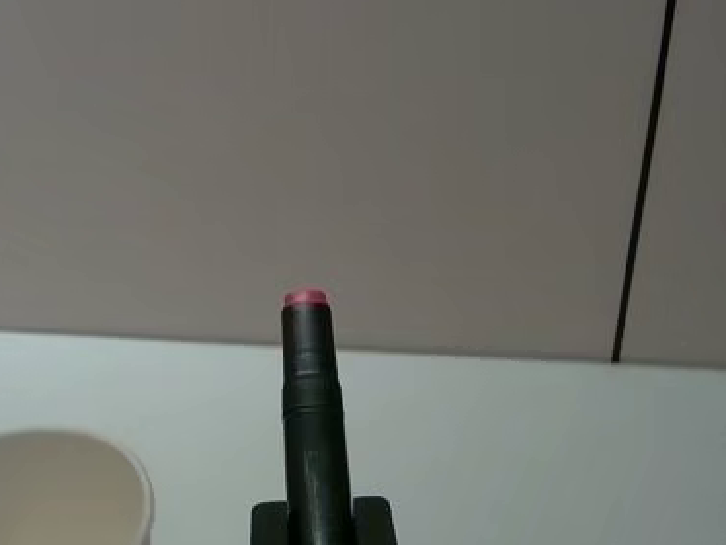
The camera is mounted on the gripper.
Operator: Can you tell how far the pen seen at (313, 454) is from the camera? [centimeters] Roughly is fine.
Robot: approximately 16 cm
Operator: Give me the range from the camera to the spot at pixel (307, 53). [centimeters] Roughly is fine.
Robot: approximately 39 cm
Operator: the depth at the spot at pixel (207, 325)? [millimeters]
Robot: approximately 479 mm
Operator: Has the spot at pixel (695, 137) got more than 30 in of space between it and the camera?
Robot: no
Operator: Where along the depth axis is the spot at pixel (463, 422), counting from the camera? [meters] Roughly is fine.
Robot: approximately 0.42 m
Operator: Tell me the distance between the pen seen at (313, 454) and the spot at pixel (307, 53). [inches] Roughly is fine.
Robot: approximately 11 in
